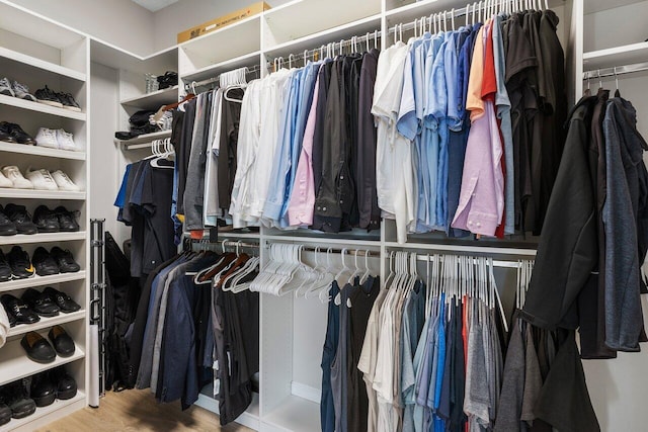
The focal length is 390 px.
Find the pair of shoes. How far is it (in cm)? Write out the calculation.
Location: (46, 347)
Opposite edges: (22, 347), (73, 343)
Apparent span = √((73 − 22)² + (347 − 343)²) = 51 px
True span ≈ 24.3 cm
Distance = focal length × true span / apparent span = 390 × 24.3 / 51 = 185.8 cm
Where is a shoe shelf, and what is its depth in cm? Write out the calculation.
Location: (47, 323)
Opposite edges: (7, 335), (84, 313)
Apparent span = √((84 − 7)² + (335 − 313)²) = 80 px
True span ≈ 36.9 cm
Distance = focal length × true span / apparent span = 390 × 36.9 / 80 = 179.9 cm
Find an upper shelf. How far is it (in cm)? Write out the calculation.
Location: (153, 99)
Opposite edges: (122, 104), (177, 94)
Apparent span = √((177 − 122)² + (104 − 94)²) = 56 px
True span ≈ 34.0 cm
Distance = focal length × true span / apparent span = 390 × 34.0 / 56 = 236.8 cm
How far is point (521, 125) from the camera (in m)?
1.220
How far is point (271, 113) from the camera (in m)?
1.564
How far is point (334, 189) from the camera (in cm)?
136.9
